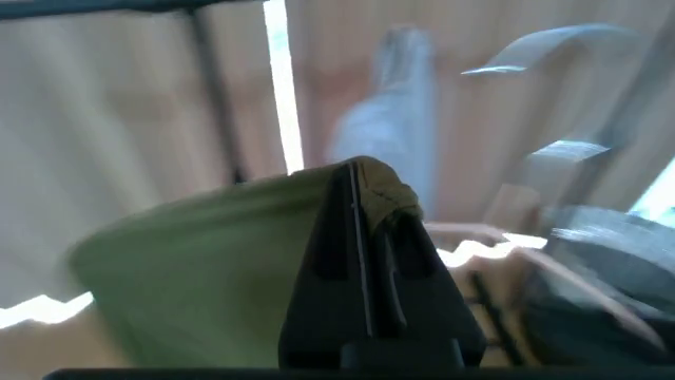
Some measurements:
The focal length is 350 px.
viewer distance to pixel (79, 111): 702 mm
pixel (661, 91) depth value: 912 mm
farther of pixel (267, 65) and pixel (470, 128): pixel (470, 128)
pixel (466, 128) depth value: 899 mm
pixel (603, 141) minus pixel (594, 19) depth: 253 mm
